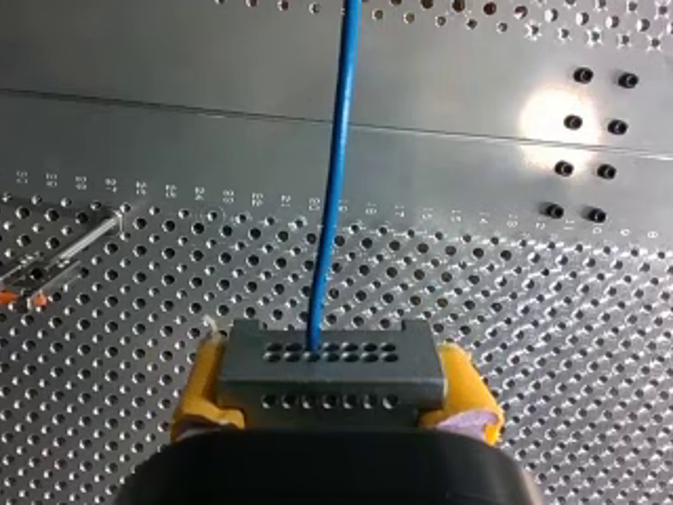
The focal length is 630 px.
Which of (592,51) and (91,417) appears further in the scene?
(91,417)

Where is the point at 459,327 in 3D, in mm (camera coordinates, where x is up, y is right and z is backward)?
(-55, 91, -470)

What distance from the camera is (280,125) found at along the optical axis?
1.397 feet

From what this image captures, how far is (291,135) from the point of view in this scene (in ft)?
1.405

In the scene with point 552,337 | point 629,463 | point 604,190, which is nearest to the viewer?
point 604,190

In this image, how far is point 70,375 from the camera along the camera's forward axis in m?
0.471

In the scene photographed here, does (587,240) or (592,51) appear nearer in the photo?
(592,51)

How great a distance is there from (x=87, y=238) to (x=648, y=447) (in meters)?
0.447

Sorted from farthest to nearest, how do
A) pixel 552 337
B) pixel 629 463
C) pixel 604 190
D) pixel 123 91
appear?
1. pixel 629 463
2. pixel 552 337
3. pixel 604 190
4. pixel 123 91

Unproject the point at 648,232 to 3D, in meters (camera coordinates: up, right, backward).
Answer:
(0.014, 0.220, -0.455)

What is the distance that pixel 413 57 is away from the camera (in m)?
0.417

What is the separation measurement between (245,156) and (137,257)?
106 mm

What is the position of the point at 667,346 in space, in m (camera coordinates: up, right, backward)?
(-0.070, 0.248, -0.480)

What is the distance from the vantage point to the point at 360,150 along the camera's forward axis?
431 millimetres

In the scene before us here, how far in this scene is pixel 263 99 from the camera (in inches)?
16.59

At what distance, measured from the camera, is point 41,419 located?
1.575ft

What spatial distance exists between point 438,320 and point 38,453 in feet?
1.072

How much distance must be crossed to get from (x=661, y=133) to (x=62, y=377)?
46.1cm

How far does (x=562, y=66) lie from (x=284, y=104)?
18.3 cm

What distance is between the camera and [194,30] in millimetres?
408

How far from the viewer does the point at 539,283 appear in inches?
18.21

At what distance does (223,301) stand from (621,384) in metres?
0.308

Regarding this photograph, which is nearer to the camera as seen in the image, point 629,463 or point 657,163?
point 657,163
